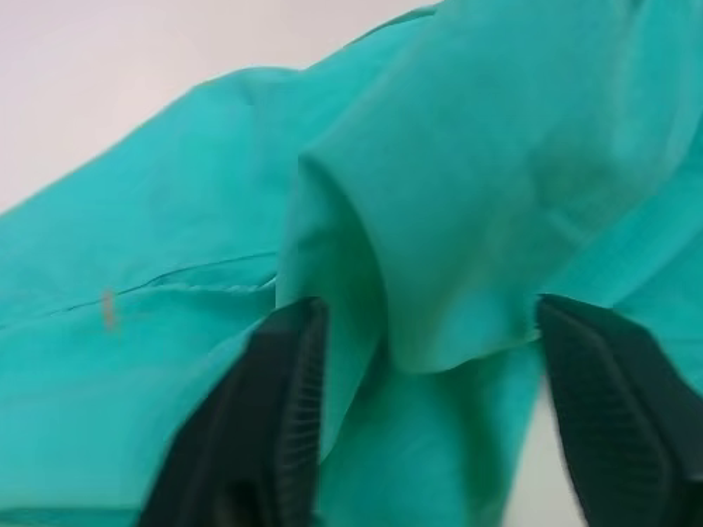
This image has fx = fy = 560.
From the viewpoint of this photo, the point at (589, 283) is 110 millimetres away.
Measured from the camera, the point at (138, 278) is 157 millimetres away.
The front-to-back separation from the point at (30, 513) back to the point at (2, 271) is 43 millimetres.
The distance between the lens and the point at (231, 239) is 155 millimetres.
